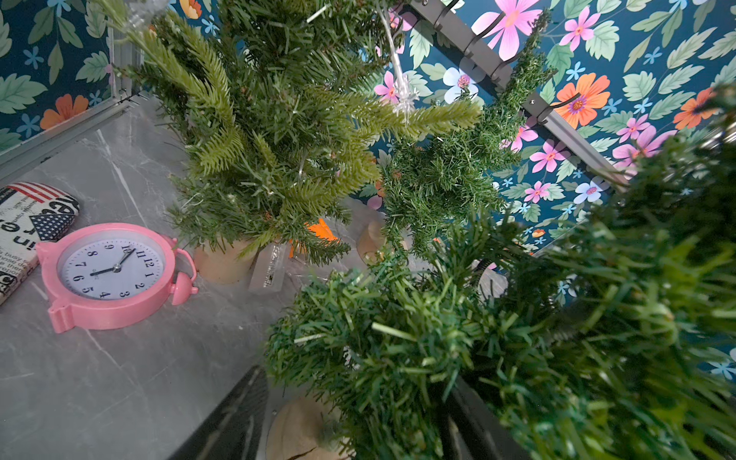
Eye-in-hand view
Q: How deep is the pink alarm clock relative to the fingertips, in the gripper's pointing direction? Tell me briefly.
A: About 16.9 centimeters along the axis.
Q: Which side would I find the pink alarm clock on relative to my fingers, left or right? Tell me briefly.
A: Hmm, left.
